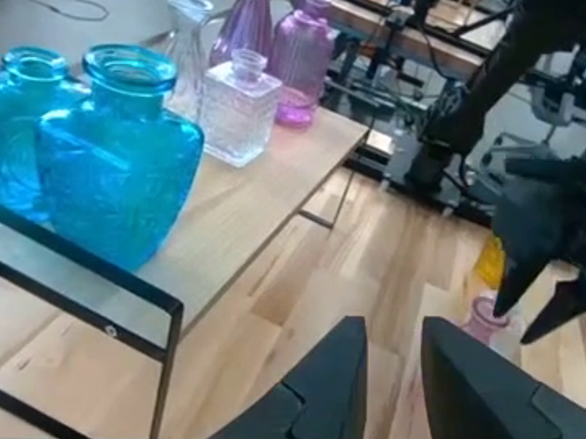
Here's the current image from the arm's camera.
wrist-cam vertical offset from the gripper axis to the big teal vase at [117, 148] ... 0.011 metres up
the big teal vase at [117, 148] offset left or right of the jaws ... 0.131 metres left
fingertip approach offset of the big teal vase at [117, 148] ... 0.175 metres
